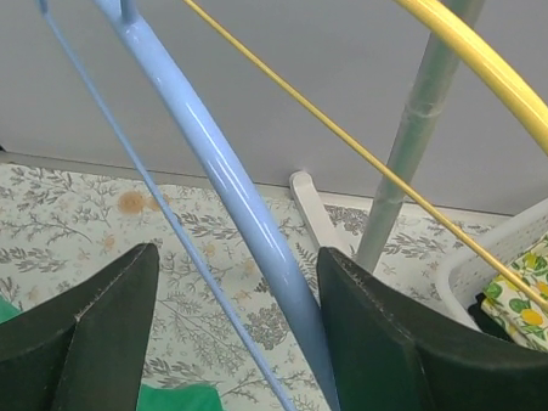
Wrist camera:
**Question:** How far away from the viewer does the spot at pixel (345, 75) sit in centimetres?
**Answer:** 53.6

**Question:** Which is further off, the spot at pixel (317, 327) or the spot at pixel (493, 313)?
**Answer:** spot at pixel (493, 313)

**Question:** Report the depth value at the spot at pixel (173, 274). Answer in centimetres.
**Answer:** 62.1

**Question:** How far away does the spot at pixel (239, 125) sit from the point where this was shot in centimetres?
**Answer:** 62.3

